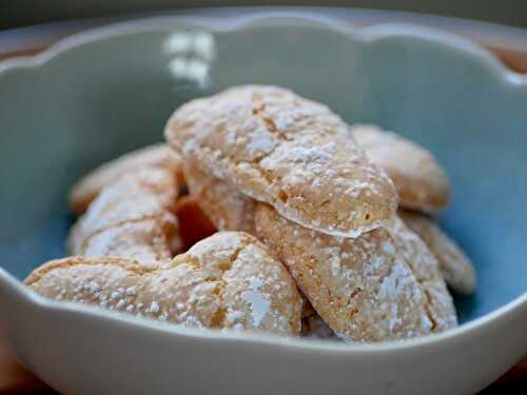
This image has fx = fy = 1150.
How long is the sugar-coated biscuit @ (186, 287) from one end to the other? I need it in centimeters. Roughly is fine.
About 7cm
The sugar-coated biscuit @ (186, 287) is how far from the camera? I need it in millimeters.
About 286mm
